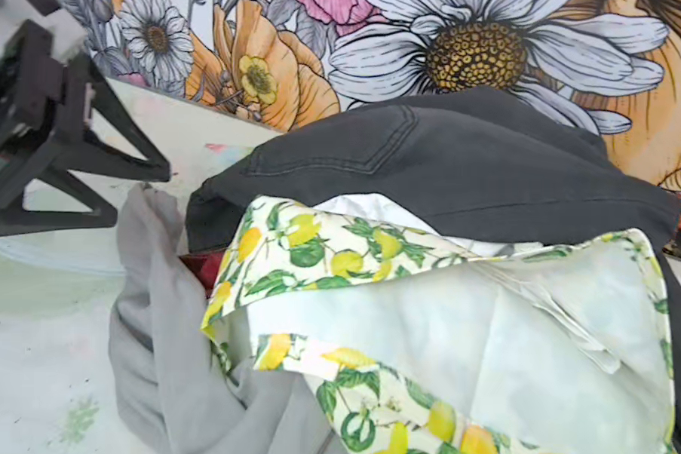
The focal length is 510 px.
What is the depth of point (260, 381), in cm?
30.1
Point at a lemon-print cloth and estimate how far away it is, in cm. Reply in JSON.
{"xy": [473, 363], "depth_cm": 27.7}
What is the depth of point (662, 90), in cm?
46.0
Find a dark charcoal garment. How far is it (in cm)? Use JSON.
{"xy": [483, 166], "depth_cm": 38.8}
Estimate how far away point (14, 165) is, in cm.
25.2
